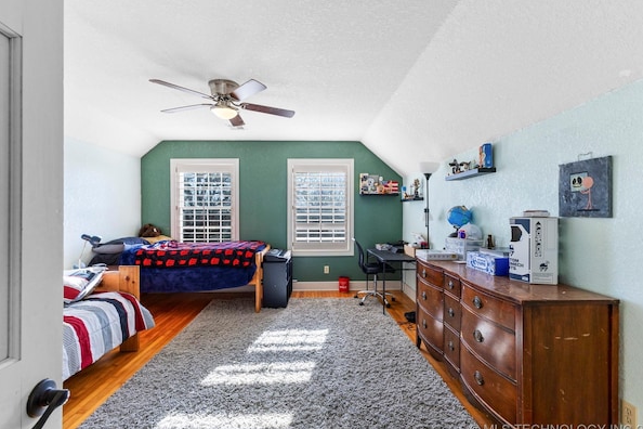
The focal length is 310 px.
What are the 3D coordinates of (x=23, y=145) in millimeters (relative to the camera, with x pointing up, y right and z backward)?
(124, -536, -564)

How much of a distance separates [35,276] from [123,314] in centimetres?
242

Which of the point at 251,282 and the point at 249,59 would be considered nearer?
the point at 249,59

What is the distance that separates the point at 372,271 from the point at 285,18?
10.4 feet

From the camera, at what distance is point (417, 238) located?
4222 mm

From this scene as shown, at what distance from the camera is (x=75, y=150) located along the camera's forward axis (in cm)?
365

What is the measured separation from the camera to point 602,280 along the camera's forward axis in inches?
65.6

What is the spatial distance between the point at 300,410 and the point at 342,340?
1080mm

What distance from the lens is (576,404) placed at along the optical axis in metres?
1.53

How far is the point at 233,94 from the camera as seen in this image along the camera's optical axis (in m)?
2.58

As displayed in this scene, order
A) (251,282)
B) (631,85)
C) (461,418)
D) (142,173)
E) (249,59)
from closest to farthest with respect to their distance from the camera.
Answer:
(631,85) < (461,418) < (249,59) < (251,282) < (142,173)

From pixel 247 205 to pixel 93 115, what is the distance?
2.23 metres

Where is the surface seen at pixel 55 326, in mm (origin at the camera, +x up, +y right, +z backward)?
(-241, -573, -680)

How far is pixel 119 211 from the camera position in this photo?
4.44 metres

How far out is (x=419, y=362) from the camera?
2620 mm

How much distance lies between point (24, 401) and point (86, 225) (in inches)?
157

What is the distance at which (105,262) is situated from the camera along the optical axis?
12.7ft

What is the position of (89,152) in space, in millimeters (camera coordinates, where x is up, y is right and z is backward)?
(776, -2887, -3904)

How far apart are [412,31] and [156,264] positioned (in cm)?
370

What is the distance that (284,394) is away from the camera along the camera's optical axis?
218 cm

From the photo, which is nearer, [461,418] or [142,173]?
[461,418]

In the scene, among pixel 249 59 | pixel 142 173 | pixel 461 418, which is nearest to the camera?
pixel 461 418
